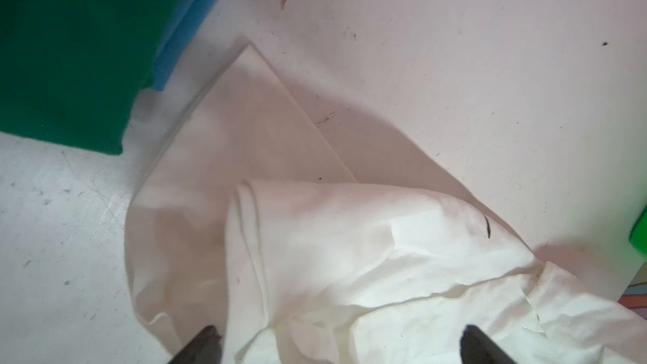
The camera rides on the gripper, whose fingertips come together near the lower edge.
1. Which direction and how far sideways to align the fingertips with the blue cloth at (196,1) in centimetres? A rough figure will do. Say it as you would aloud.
Six centimetres left.
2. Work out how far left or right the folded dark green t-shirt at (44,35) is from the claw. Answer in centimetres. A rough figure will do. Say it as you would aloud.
Eight centimetres left.
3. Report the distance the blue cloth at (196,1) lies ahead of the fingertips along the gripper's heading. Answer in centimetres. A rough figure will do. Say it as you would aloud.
Seven centimetres.
